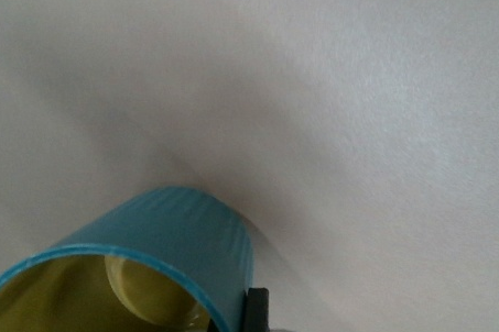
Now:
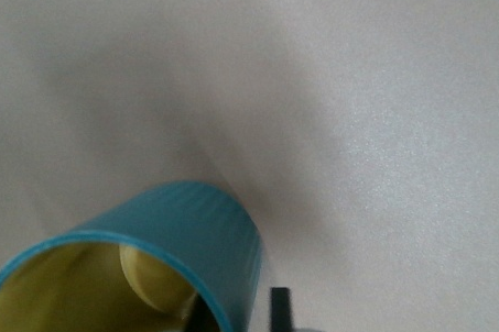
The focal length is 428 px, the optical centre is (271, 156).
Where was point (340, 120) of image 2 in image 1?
[241, 49]
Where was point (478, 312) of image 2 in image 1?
[431, 192]
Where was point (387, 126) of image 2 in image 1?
[287, 41]
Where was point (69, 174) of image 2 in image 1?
[11, 180]
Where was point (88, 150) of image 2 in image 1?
[20, 152]
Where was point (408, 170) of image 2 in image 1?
[320, 77]
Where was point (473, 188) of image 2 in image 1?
[388, 74]
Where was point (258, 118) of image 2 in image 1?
[164, 71]
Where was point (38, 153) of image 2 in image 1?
out of view
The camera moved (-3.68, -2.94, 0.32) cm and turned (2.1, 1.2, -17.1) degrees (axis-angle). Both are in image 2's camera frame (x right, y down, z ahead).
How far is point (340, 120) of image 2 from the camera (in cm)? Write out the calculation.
Same point in image 1: (241, 49)
Lens distortion: small
Without the rotation = (241, 49) rotated by (-2.1, -1.2, 17.1) degrees = (263, 60)
Disparity in x = 263 − 340 = -77 px
Pixels from centre = 263 − 271 = -8 px
Depth = (focal length × move right − pixels from centre × move ahead) ÷ disparity = (428 × (-3.68) − (-8) × 0.32) ÷ (-77) = (-1575.04 − (-2.56)) ÷ (-77) = -1572.48 ÷ (-77) = 20.4 cm
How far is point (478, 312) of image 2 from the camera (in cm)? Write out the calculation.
Same point in image 1: (431, 192)
Lens distortion: small
Without the rotation = (431, 192) rotated by (-2.1, -1.2, 17.1) degrees = (402, 251)
Disparity in x = 402 − 478 = -76 px
Pixels from centre = 402 − 271 = 131 px
Depth = (focal length × move right − pixels from centre × move ahead) ÷ disparity = (428 × (-3.68) − 131 × 0.32) ÷ (-76) = (-1575.04 − 41.92) ÷ (-76) = -1616.96 ÷ (-76) = 21.3 cm
